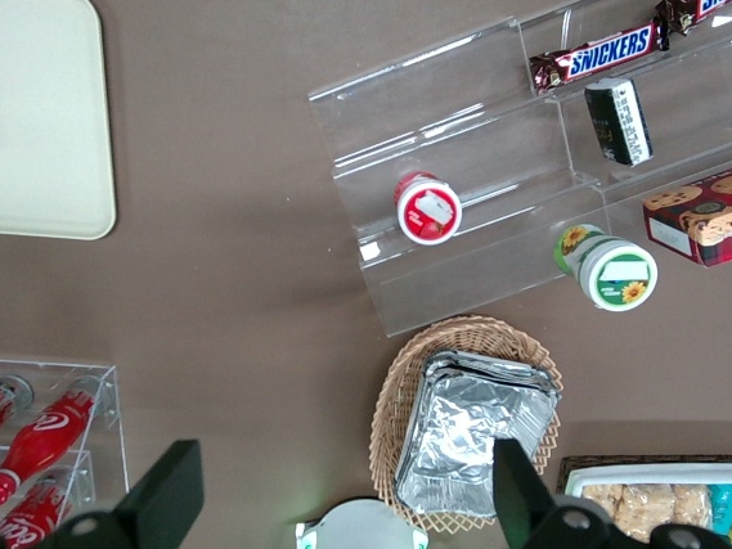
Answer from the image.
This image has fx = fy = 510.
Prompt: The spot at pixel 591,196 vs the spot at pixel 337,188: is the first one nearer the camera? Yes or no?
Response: Yes

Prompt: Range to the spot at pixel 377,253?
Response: 57.1 centimeters, roughly.

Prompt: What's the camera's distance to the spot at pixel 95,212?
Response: I'd say 57.2 centimeters.

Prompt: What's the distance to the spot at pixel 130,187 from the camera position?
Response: Depth: 56.6 centimeters.

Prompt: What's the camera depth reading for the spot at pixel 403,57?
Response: Close to 52.2 centimeters.

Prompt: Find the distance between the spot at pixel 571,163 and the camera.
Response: It's roughly 56.1 centimeters from the lens.

